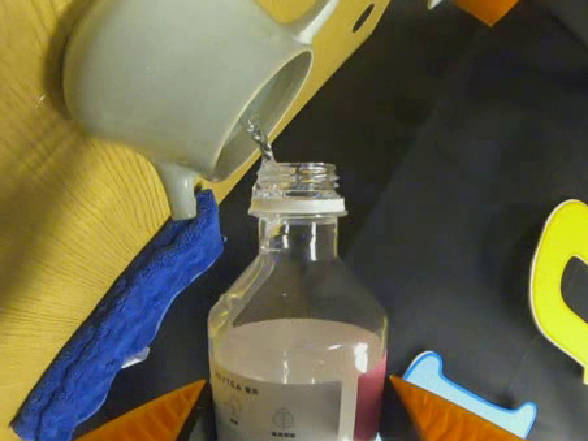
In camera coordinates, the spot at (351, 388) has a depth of 116mm.
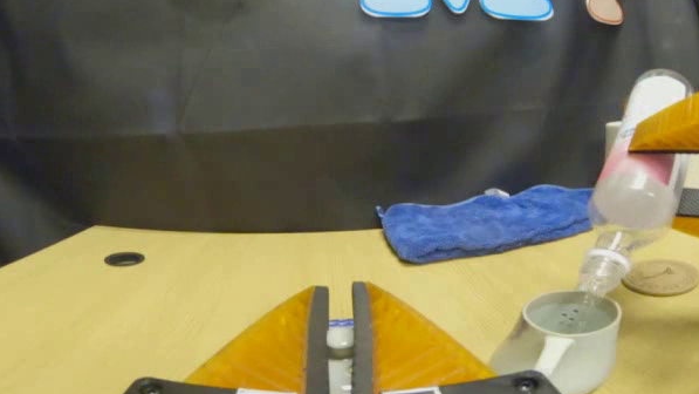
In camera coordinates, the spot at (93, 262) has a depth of 447mm.
